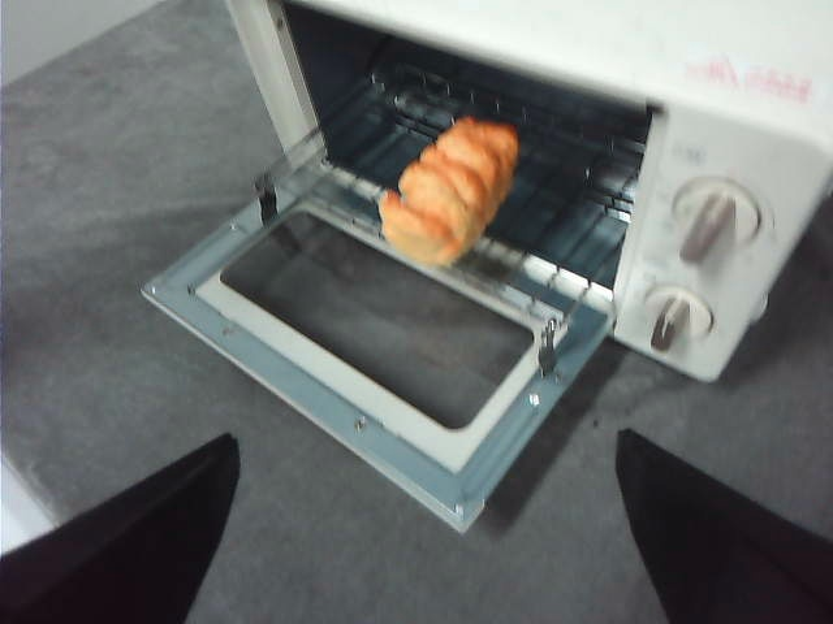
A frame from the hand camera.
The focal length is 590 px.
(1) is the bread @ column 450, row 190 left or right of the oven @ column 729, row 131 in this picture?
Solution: left
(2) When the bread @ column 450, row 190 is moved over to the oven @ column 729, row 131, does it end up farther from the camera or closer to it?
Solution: closer
